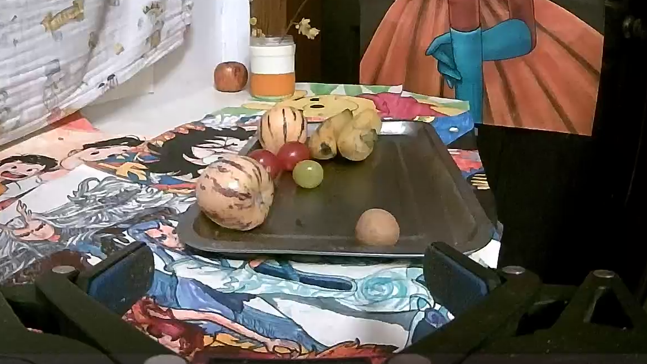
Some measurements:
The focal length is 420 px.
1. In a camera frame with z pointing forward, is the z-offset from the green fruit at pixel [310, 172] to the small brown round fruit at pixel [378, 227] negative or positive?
negative
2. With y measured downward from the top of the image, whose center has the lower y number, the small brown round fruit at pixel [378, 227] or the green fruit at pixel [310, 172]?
the green fruit
